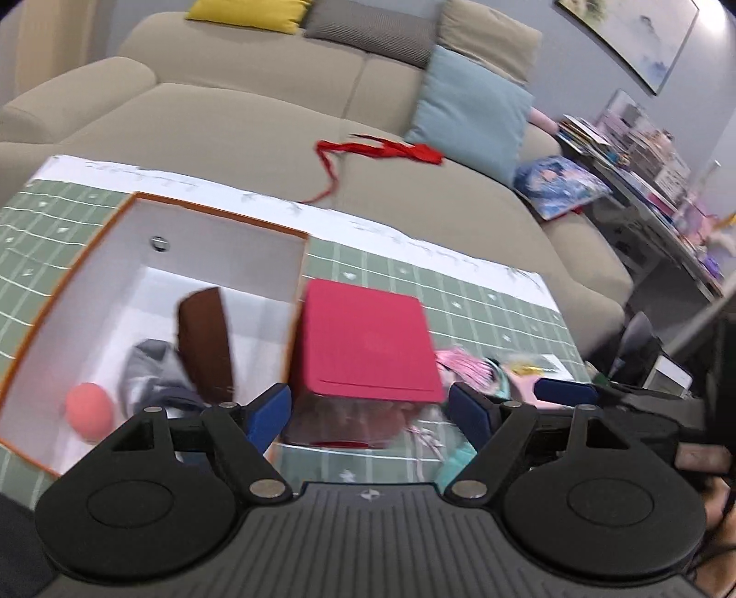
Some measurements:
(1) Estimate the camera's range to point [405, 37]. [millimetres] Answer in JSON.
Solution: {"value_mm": 936}
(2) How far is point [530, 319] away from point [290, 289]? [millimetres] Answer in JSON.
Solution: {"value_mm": 460}
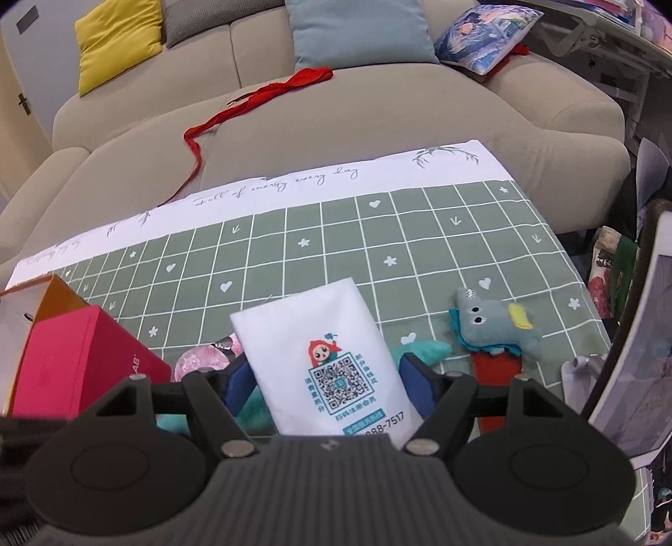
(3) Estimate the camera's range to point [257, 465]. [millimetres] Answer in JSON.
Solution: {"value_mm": 55}
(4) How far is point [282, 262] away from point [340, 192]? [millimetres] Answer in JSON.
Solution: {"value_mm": 135}
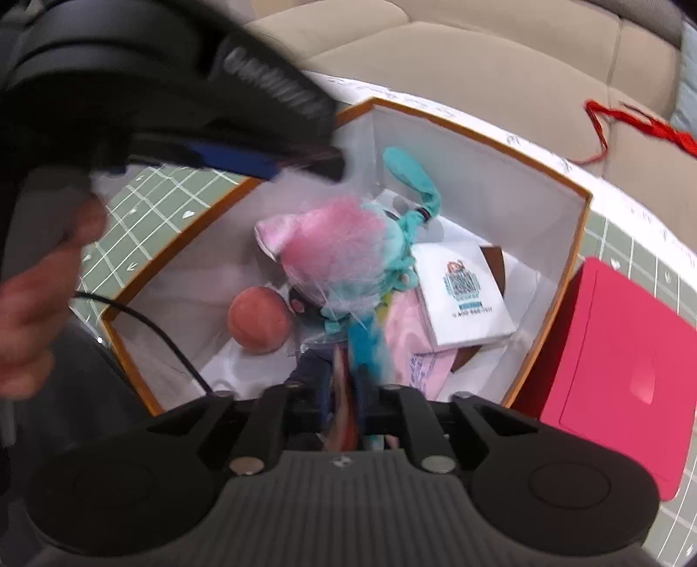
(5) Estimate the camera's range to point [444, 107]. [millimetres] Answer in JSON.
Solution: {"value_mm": 450}
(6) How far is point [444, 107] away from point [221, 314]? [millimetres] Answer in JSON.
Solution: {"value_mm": 457}
